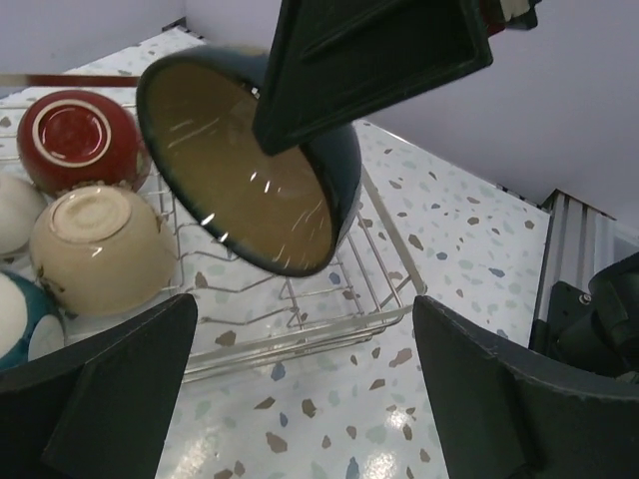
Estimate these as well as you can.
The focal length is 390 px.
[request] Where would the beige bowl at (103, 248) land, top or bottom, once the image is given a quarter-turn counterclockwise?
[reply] bottom
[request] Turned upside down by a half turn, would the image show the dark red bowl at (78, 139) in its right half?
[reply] yes
